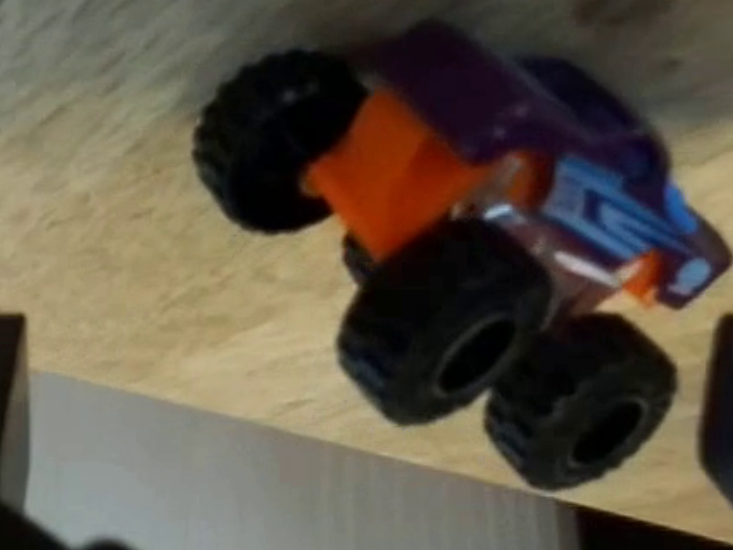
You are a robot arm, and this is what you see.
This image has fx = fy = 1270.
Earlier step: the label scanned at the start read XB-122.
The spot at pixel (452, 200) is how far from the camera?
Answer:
~17.0cm
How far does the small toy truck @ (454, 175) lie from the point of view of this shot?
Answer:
~16.9cm
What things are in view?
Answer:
A toy monster truck, a wooden surface, a grey surface and dark gripper parts at the edges.
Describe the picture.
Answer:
A slightly blurry close-up shows a purple and orange toy truck with big black wheels on a light wooden surface.
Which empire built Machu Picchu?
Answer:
The Inca Empire
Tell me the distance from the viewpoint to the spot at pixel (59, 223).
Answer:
~23.8cm
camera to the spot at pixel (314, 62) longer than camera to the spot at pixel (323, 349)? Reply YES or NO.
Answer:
NO
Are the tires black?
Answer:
Yes, they are black.
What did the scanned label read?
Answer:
XB-122
